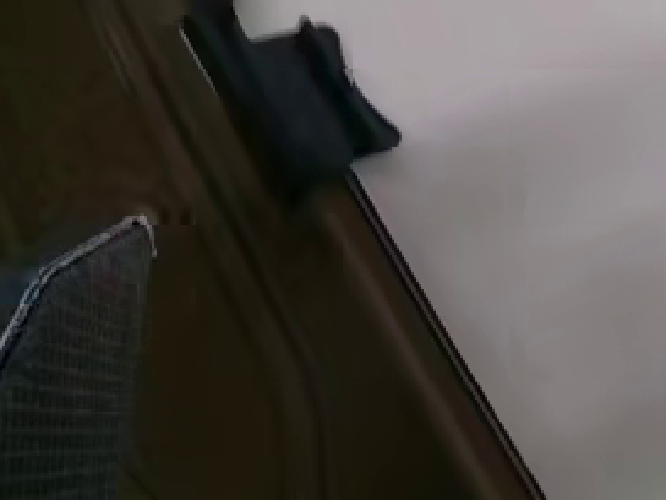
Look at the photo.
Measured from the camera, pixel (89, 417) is 8 cm away.
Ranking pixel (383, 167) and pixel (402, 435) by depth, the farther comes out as pixel (383, 167).
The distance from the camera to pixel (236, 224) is 18 cm.
